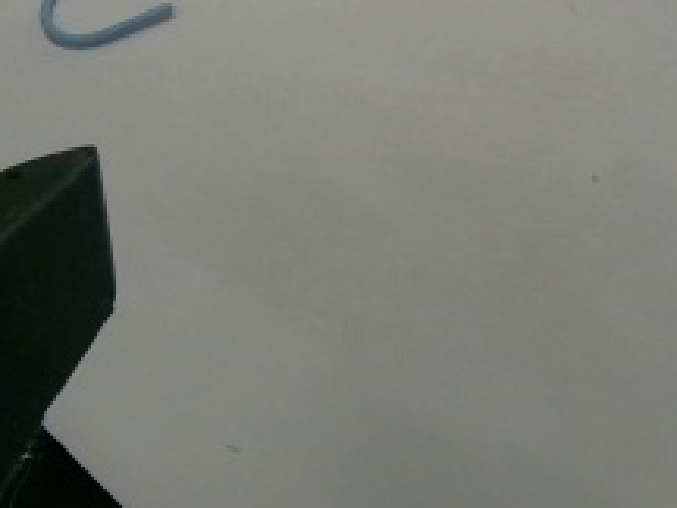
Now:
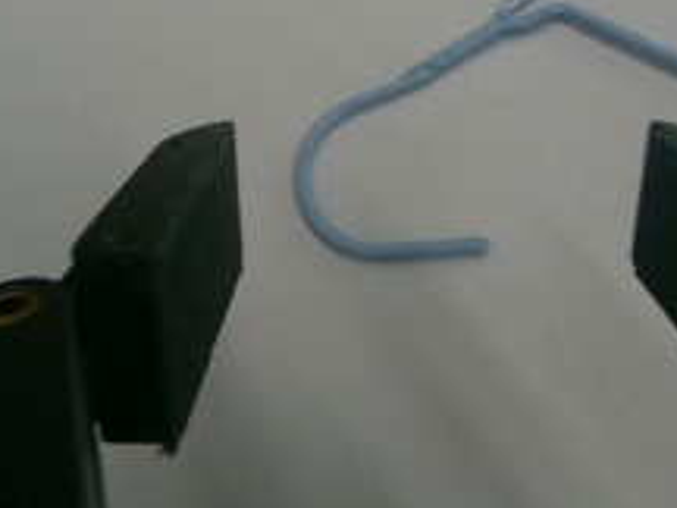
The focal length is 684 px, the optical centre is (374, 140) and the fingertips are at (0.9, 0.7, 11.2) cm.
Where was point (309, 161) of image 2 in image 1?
[51, 9]
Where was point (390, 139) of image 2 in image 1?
out of view
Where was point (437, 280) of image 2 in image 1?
[146, 43]
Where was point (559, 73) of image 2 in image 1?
out of view
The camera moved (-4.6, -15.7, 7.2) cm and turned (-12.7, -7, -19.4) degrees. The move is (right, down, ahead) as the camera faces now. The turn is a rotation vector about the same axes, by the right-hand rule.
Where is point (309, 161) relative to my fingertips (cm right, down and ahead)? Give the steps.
In image 1: (51, 9)
Lens distortion: small
Corrected for the turn = (51, 9) rotated by (12.7, 7, 19.4) degrees = (213, -239)
Disparity in y = -239 − 161 = -400 px
Pixels from centre = -239 − 140 = -379 px
Depth = (focal length × move down − pixels from centre × move ahead) / disparity = (684 × (-15.7) − (-379) × 7.2) / (-400) = (-10738.8 − (-2728.8)) / (-400) = -8010 / (-400) = 20.0 cm
Right of the camera = (x − centre x) × depth / focal length = (309 − 374) × 20.0 / 684 = -1.9 cm
Down from the camera = (y − centre y) × depth / focal length = (161 − 140) × 20.0 / 684 = 0.6 cm
From the fingertips = (right, down, depth) − fingertips = (-1.9, 0.6, 20.0) − (0.9, 0.7, 11.2) = (-2.8, -0.1, 8.8) cm
Is that point where the fingertips would close? no
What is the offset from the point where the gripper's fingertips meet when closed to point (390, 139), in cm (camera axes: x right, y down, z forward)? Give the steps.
In image 1: out of view, so can't triangulate
Depth ≈ 20.1 cm
Right of the camera = (x − centre x) × depth / focal length = (390 − 374) × 20.1 / 684 = 0.5 cm
Down from the camera = (y − centre y) × depth / focal length = (139 − 140) × 20.1 / 684 = 0.0 cm
From the fingertips = (right, down, depth) − fingertips = (0.5, 0.0, 20.1) − (0.9, 0.7, 11.2) = (-0.4, -0.7, 8.9) cm
Is that point where the fingertips would close? no
